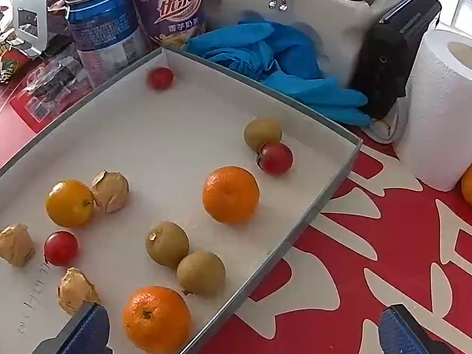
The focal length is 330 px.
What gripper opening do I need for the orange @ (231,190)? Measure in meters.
About 0.035 m.
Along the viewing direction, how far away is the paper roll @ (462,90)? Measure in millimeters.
About 156 mm.
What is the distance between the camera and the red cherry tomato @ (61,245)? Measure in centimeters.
About 18.8 cm.
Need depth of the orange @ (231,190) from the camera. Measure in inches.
About 7.5 in.
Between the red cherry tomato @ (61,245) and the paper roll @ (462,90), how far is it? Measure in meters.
About 0.272 m.
